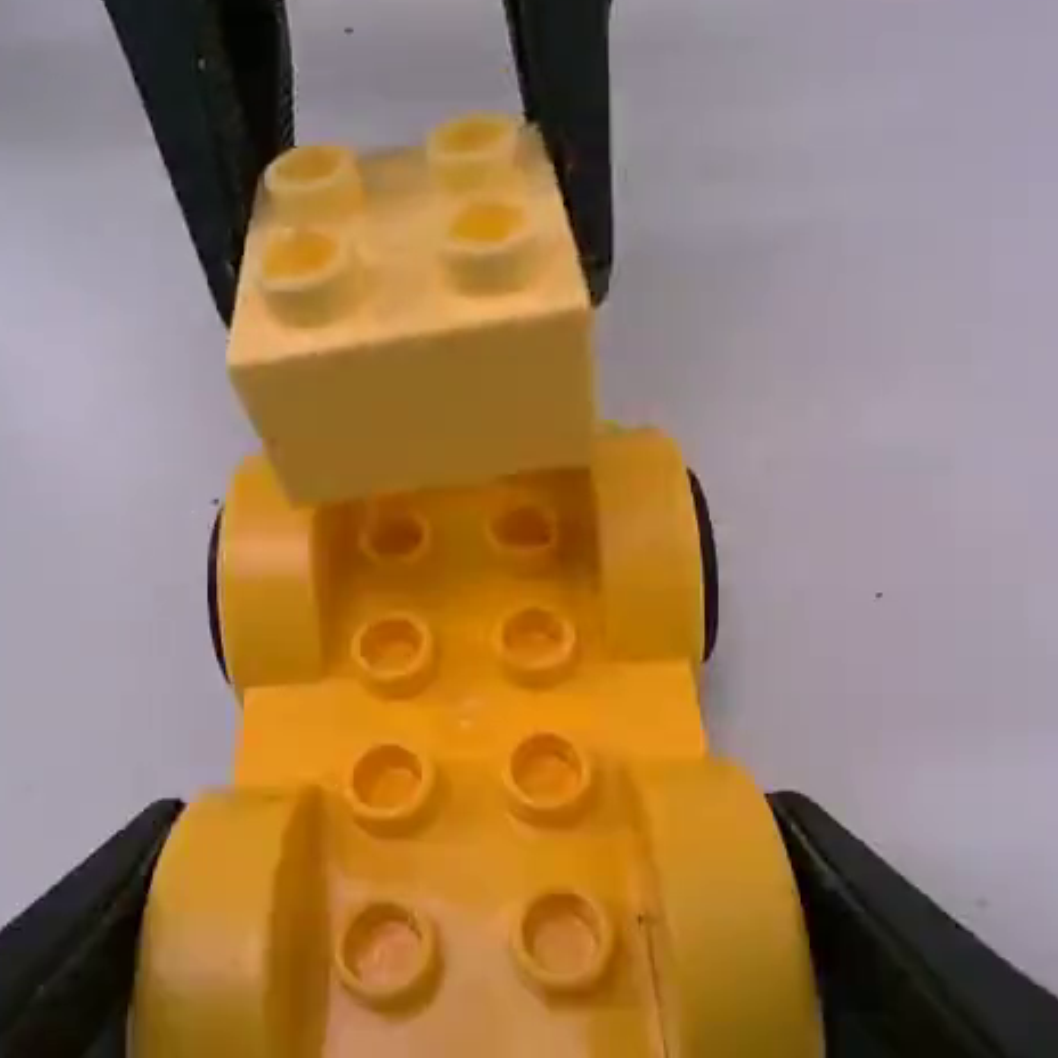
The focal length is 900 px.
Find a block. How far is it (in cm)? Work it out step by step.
Pixel: (413, 338)
Endpoints: (228, 342), (583, 280)
Apparent size = √((583 − 228)² + (342 − 280)²) = 360 px
True size ≈ 3.1 cm
Depth = focal length × true size / apparent size = 900 × 3.1 / 360 = 7.8 cm
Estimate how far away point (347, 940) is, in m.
0.079
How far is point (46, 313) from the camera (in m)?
0.208
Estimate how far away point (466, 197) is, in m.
0.087
